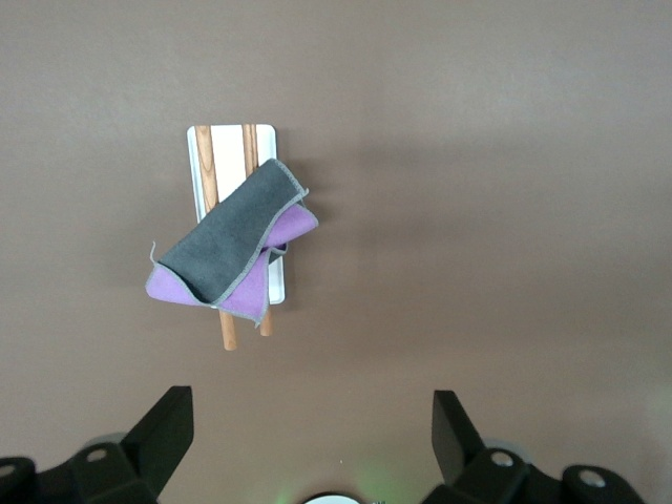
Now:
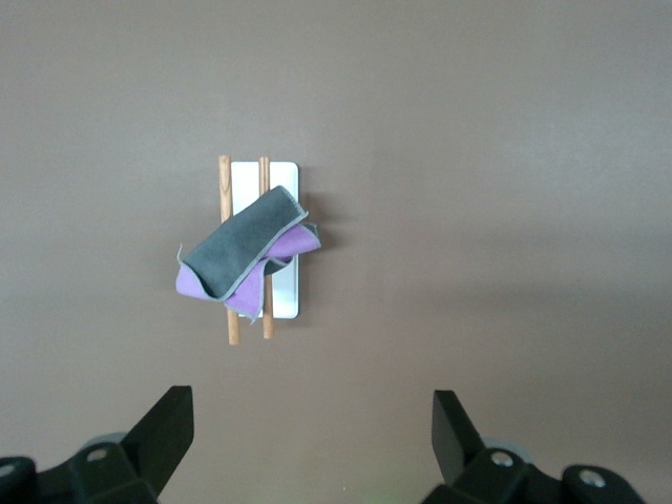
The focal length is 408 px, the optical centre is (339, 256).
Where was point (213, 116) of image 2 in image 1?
[160, 65]
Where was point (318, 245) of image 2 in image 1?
[316, 224]
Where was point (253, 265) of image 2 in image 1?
[254, 260]
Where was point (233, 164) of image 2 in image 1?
[193, 128]
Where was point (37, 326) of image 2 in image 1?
out of view
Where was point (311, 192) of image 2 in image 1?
[292, 159]
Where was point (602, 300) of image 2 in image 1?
[580, 253]
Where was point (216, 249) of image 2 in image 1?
[206, 245]
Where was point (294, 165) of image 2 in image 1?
[270, 127]
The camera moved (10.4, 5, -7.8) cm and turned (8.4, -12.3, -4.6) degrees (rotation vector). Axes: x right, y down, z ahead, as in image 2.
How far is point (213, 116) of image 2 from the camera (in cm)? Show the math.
In image 1: (160, 65)
Lens distortion: small
With the camera's turn undone = (160, 65) rotated by (-8.4, 12.3, 4.6) degrees = (275, 134)
Parallax in x = 275 - 213 = 62 px
Pixels from centre = 275 - 339 = -64 px
Depth = (focal length * move right - pixels from centre * move ahead) / parallax = (408 * 10.4 - (-64) * (-7.8)) / 62 = (4243.2 - 499.2) / 62 = 3744 / 62 = 60.4 cm
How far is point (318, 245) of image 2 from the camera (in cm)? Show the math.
In image 1: (316, 224)
Lens distortion: small
With the camera's turn undone = (316, 224) rotated by (-8.4, 12.3, 4.6) degrees = (404, 286)
Parallax in x = 404 - 318 = 86 px
Pixels from centre = 404 - 339 = 65 px
Depth = (focal length * move right - pixels from centre * move ahead) / parallax = (408 * 10.4 - 65 * (-7.8)) / 86 = (4243.2 - (-507)) / 86 = 4750.2 / 86 = 55.2 cm
